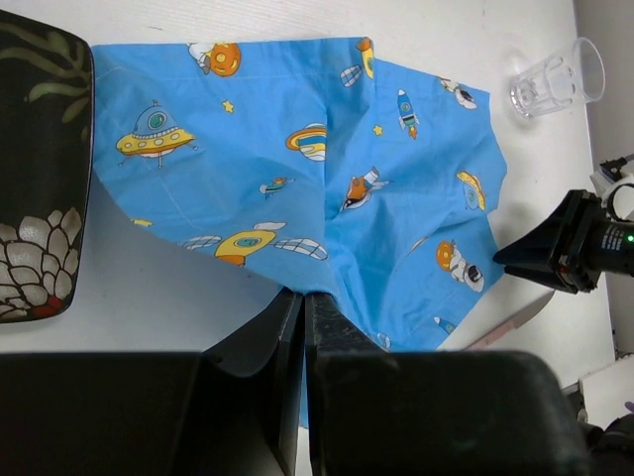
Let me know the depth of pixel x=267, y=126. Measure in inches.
Around 14 inches.
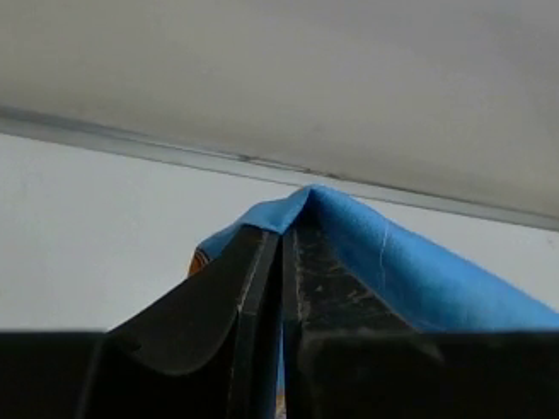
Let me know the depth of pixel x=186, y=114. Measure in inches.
Around 30 inches.
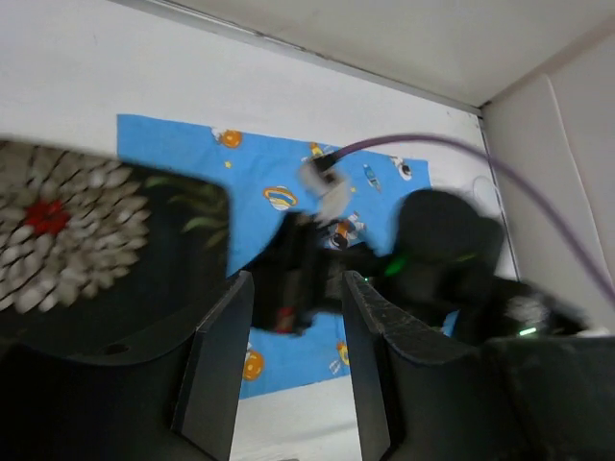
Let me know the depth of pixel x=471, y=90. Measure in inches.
Around 35 inches.
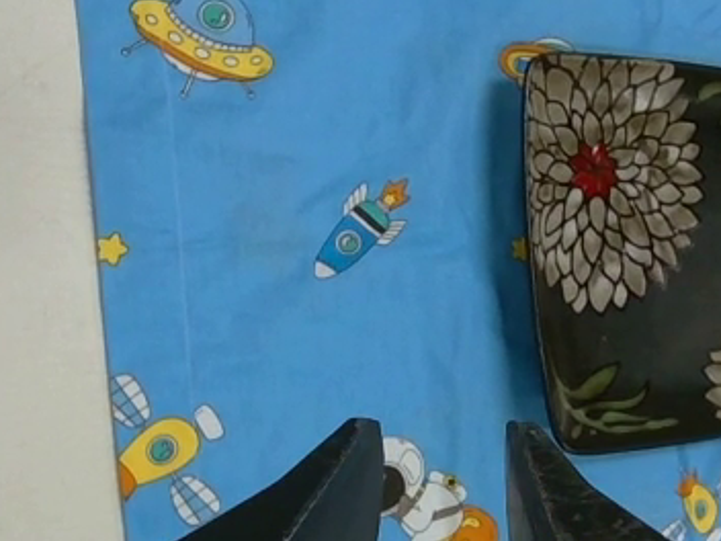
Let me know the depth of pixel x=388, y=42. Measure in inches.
Around 15 inches.
